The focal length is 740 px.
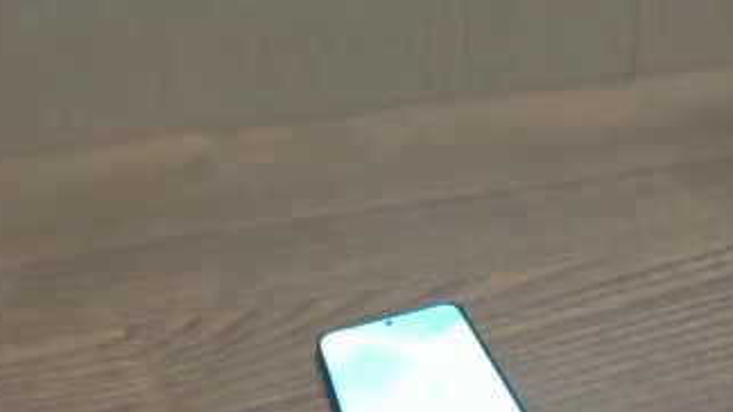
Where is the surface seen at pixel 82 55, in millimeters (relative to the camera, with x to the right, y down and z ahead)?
(-213, -113, 558)

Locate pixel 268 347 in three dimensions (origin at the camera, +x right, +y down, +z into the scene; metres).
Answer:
(-0.049, 0.071, 0.370)

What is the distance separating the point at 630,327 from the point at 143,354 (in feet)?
0.80

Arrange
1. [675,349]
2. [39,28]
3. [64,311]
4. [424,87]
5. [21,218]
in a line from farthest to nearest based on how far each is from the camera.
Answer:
1. [424,87]
2. [39,28]
3. [21,218]
4. [64,311]
5. [675,349]

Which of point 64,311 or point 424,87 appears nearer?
point 64,311

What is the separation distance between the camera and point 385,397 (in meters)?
0.32

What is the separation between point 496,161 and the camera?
51.5cm

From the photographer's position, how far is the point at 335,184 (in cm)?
50.7

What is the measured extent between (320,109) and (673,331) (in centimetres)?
34.2

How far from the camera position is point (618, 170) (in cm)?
48.6

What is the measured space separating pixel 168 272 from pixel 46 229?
4.47 inches

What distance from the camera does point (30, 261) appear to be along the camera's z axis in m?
0.46

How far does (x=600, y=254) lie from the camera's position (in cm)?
41.0

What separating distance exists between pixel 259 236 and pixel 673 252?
0.798 ft

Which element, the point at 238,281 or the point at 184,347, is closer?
the point at 184,347

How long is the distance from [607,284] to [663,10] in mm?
319

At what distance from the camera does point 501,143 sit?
53.9cm

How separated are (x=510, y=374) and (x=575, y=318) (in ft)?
0.17

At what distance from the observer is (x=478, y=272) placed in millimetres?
407

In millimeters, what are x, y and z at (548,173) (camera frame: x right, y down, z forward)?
(124, -22, 495)

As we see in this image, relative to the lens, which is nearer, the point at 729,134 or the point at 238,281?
the point at 238,281

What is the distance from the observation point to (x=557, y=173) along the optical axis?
0.49 m

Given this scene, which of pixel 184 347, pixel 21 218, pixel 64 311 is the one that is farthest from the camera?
pixel 21 218
